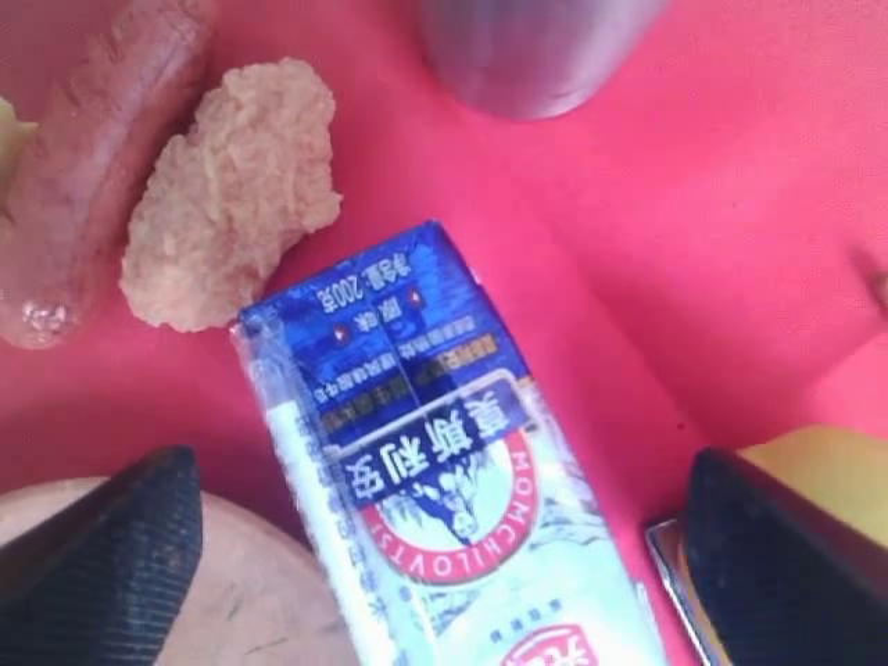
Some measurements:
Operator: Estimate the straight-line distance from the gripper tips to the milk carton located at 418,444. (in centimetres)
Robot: 1 cm.
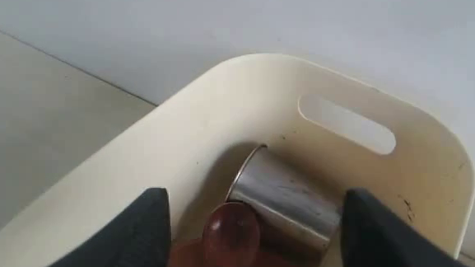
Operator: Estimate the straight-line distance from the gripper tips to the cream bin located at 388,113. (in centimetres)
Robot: 18 cm.
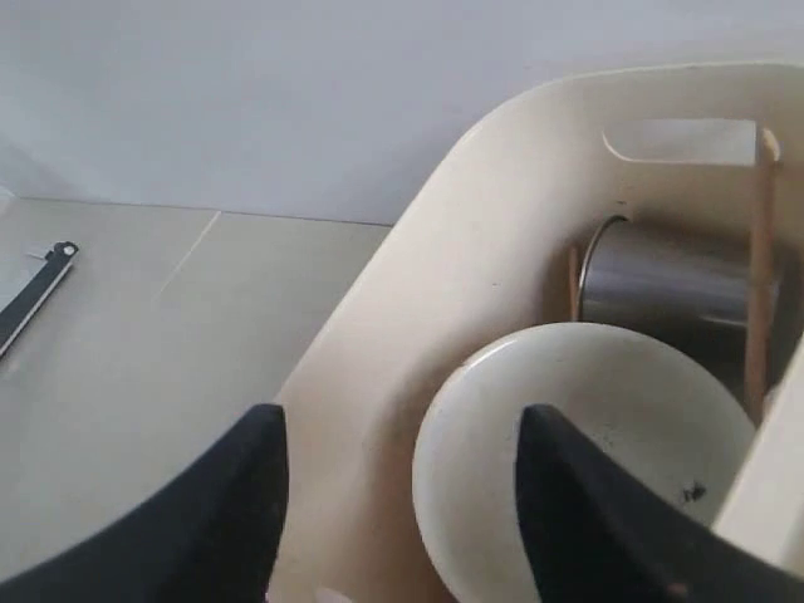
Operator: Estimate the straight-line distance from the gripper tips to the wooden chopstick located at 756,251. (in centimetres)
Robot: 22 cm.
